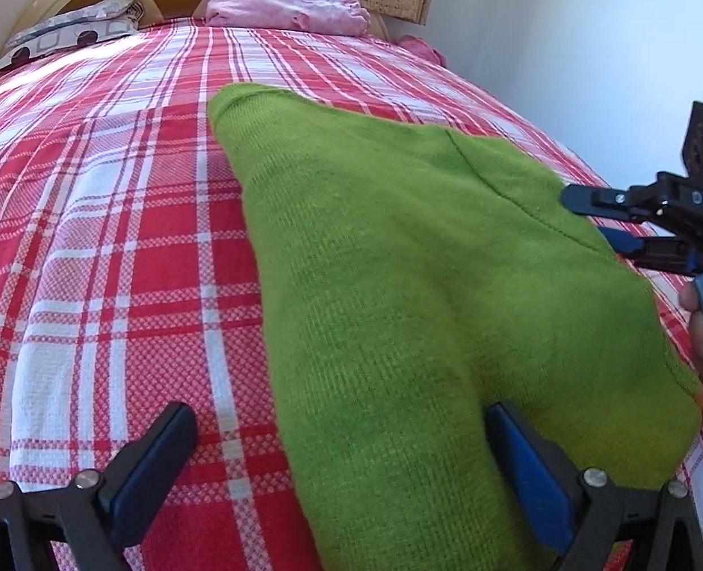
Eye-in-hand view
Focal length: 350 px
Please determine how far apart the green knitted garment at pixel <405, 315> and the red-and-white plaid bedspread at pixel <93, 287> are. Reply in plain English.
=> The green knitted garment at pixel <405, 315> and the red-and-white plaid bedspread at pixel <93, 287> sit about 14.6 centimeters from each other.
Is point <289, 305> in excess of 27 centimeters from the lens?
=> no
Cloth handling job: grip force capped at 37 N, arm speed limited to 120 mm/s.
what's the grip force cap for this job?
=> Grip force is capped at 37 N.
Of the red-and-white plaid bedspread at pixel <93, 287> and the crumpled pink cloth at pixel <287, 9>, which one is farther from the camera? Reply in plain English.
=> Ranking the crumpled pink cloth at pixel <287, 9> and the red-and-white plaid bedspread at pixel <93, 287> by depth, the farther comes out as the crumpled pink cloth.
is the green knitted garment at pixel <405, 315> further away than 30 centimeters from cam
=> no
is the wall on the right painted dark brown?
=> No, it's a pale, whitish wall.
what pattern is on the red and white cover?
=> plaid checks
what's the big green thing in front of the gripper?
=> It's a piece of soft knitted fabric, probably a garment.
